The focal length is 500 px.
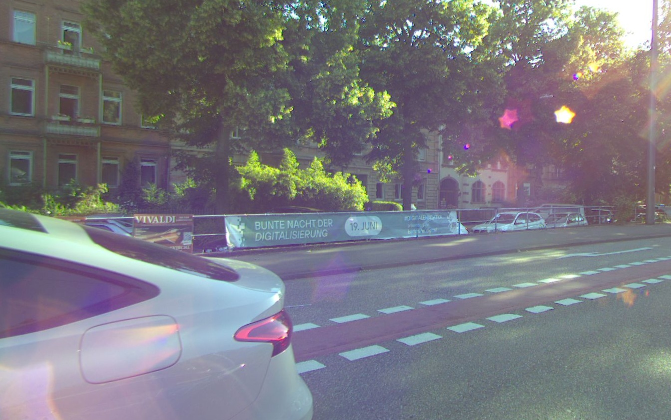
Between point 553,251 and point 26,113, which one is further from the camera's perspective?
point 26,113

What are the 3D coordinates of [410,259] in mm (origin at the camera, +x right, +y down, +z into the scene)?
(1710, 1064, 11029)

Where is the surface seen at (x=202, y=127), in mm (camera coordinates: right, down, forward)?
(-5290, -3204, 20433)

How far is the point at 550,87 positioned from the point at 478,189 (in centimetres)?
2299

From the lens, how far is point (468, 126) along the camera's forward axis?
23.4 m

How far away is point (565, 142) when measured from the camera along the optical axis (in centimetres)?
3136

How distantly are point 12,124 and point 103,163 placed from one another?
4.75 meters

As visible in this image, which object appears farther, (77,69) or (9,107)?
(9,107)

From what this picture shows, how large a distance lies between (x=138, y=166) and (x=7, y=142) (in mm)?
6354

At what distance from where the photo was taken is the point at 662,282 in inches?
321

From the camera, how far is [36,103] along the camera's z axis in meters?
28.0

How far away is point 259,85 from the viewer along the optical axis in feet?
52.0

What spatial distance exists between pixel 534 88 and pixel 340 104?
694 inches

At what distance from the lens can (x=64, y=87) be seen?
32758mm

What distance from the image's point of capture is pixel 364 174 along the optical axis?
138 ft

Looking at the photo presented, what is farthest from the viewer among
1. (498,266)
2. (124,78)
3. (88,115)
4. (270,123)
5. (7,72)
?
(88,115)

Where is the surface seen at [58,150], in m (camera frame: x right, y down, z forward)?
(-15.07, -3.17, 28.71)

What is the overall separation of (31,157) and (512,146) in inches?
1211

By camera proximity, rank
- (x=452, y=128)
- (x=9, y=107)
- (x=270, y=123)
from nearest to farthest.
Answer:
(x=270, y=123), (x=452, y=128), (x=9, y=107)

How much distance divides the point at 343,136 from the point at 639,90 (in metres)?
26.3

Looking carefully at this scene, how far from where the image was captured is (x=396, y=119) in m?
23.2

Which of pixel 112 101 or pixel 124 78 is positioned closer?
pixel 124 78

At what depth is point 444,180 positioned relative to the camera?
47.7m
